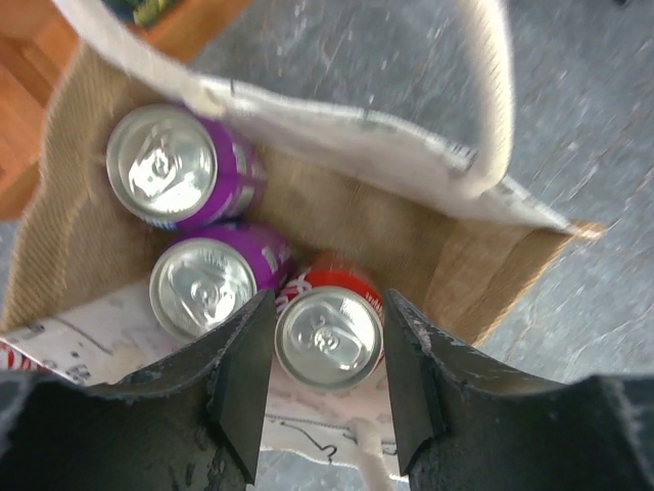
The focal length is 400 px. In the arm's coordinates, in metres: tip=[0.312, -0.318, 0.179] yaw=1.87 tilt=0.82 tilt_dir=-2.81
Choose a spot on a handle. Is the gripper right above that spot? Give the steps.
Handle: at (484, 23)
Going straight down, the gripper lands at: (332, 275)
Gap right in the image ≈ 0.040 m
Gap up in the image ≈ 0.073 m
Image right, in the arm's axes = (cos(yaw), sin(yaw)) = (cos(1.87), sin(1.87)) = (-0.295, 0.956)
Image up, in the arm's axes = (-sin(yaw), cos(yaw)) = (-0.956, -0.295)
Move = gap right × image right + gap up × image up = 0.040 × (-0.295, 0.956) + 0.073 × (-0.956, -0.295) = (-0.082, 0.017) m
New position = tip + move = (0.312, -0.318) + (-0.082, 0.017) = (0.230, -0.301) m
Length of the move = √((-0.082)² + 0.017²) = 0.084 m
Lined up (within 0.02 m)? 0.084 ≥ 0.02, so no
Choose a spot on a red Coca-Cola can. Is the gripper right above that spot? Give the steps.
Red Coca-Cola can: at (330, 307)
Going straight down, the gripper lands at: (332, 275)
Gap right in the image ≈ 0.000 m
Gap up in the image ≈ -0.015 m
Image right, in the arm's axes = (cos(yaw), sin(yaw)) = (cos(1.87), sin(1.87)) = (-0.295, 0.956)
Image up, in the arm's axes = (-sin(yaw), cos(yaw)) = (-0.956, -0.295)
Move = gap right × image right + gap up × image up = 0.000 × (-0.295, 0.956) + (-0.015) × (-0.956, -0.295) = (0.014, 0.004) m
New position = tip + move = (0.312, -0.318) + (0.014, 0.004) = (0.326, -0.314) m
Length of the move = √(0.014² + 0.004²) = 0.015 m
Lined up (within 0.02 m)? 0.015 < 0.02, so yes
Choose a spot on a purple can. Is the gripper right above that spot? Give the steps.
Purple can: at (180, 169)
Going straight down, the gripper lands at: (332, 275)
Gap right in the image ≈ -0.071 m
Gap up in the image ≈ 0.053 m
Image right, in the arm's axes = (cos(yaw), sin(yaw)) = (cos(1.87), sin(1.87)) = (-0.295, 0.956)
Image up, in the arm's axes = (-sin(yaw), cos(yaw)) = (-0.956, -0.295)
Move = gap right × image right + gap up × image up = -0.071 × (-0.295, 0.956) + 0.053 × (-0.956, -0.295) = (-0.030, -0.084) m
New position = tip + move = (0.312, -0.318) + (-0.030, -0.084) = (0.282, -0.402) m
Length of the move = √((-0.030)² + (-0.084)²) = 0.089 m
Lined up (within 0.02 m)? 0.089 ≥ 0.02, so no
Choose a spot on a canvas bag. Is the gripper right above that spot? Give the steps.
Canvas bag: at (427, 210)
Going straight down, the gripper lands at: (332, 275)
Gap right in the image ≈ 0.069 m
Gap up in the image ≈ 0.035 m
Image right, in the arm's axes = (cos(yaw), sin(yaw)) = (cos(1.87), sin(1.87)) = (-0.295, 0.956)
Image up, in the arm's axes = (-sin(yaw), cos(yaw)) = (-0.956, -0.295)
Move = gap right × image right + gap up × image up = 0.069 × (-0.295, 0.956) + 0.035 × (-0.956, -0.295) = (-0.054, 0.056) m
New position = tip + move = (0.312, -0.318) + (-0.054, 0.056) = (0.258, -0.262) m
Length of the move = √((-0.054)² + 0.056²) = 0.078 m
Lined up (within 0.02 m)? 0.078 ≥ 0.02, so no
